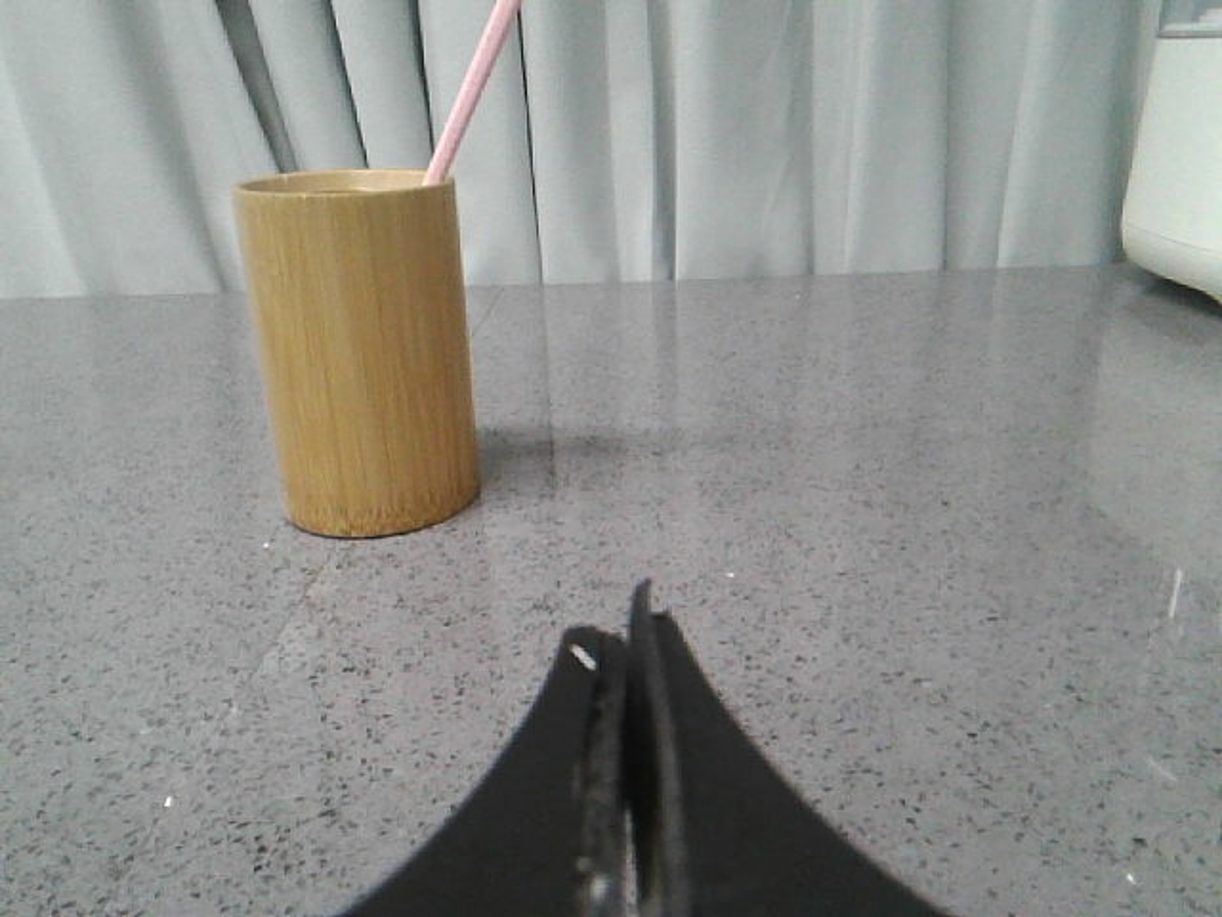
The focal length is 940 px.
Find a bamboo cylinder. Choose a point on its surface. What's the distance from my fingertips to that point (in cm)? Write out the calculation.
Where the fingertips would meet: at (629, 694), depth ≈ 11.7 cm
Bamboo cylinder: at (361, 354), depth ≈ 34.0 cm
Forward = object depth − fingertip depth = 34.0 − 11.7 = 22.3 cm
Right of the fingertips ≈ -9.1 cm
Down from the fingertips ≈ -6.2 cm
Distance = √(forward² + right² + down²) = √(22.3² + (-9.1)² + (-6.2)²) = 24.9 cm
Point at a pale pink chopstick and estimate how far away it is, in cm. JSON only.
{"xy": [470, 86], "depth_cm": 34.2}
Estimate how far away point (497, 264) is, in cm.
76.9
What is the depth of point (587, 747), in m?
0.084
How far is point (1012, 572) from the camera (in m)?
0.325
